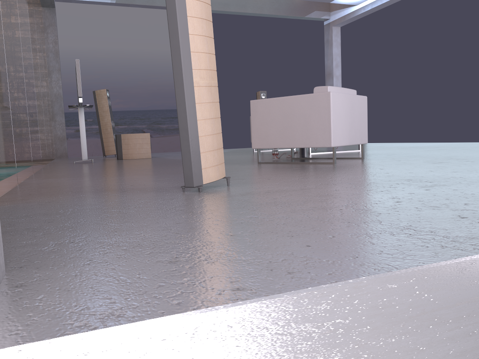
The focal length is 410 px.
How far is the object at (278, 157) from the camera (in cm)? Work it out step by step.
Opposite edges: (272, 153), (287, 152)
Physical span: about 20.5 cm
Apparent span = sqrt((287 - 272)^2 + (153 - 152)^2) = 15 px
Distance = focal length * physical span / apparent span = 410 * 20.5 / 15 = 560.3 cm
